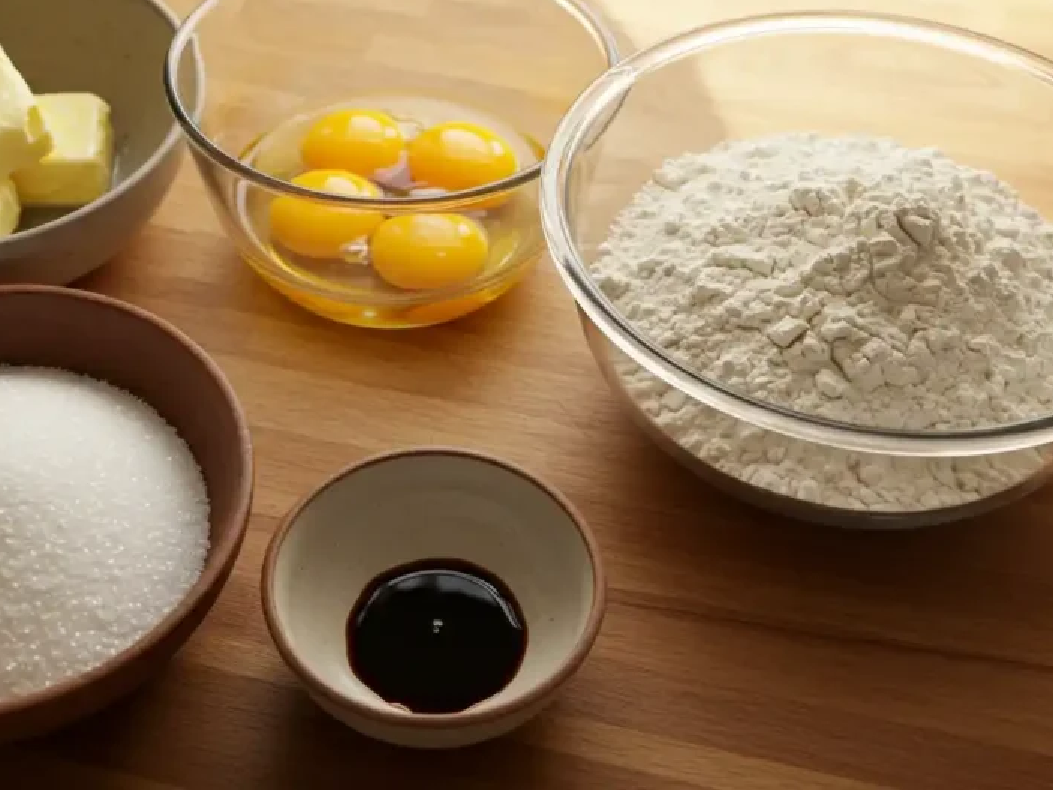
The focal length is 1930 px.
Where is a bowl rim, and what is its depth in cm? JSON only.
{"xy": [17, 703], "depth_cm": 50.4}
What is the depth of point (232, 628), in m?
0.582
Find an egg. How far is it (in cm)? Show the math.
Position in the image: (429, 251)
Endpoints: (370, 254), (489, 248)
Span in the image = sqrt((489 - 370)**2 + (254 - 248)**2) = 119 px
True span ~ 4.0 cm
Distance = focal length * true span / span in the image = 1930 * 4.0 / 119 = 64.9 cm
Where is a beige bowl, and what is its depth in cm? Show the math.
Position in the image: (424, 529)
Endpoints: (262, 585), (602, 576)
Span in the image = sqrt((602 - 262)**2 + (585 - 576)**2) = 340 px
True span ~ 9.8 cm
Distance = focal length * true span / span in the image = 1930 * 9.8 / 340 = 55.6 cm
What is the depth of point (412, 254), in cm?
64.7
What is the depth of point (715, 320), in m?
0.589
